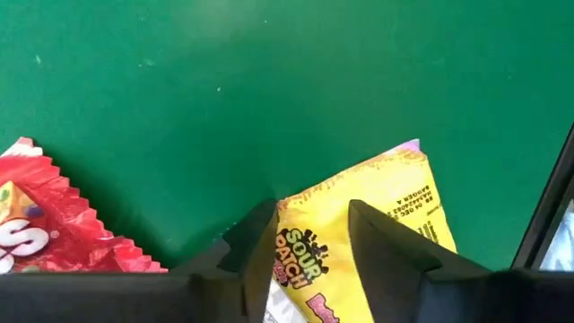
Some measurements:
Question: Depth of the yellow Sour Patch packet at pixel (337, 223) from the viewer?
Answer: 11.0 cm

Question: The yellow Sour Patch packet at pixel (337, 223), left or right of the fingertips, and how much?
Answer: right by 0.8 cm

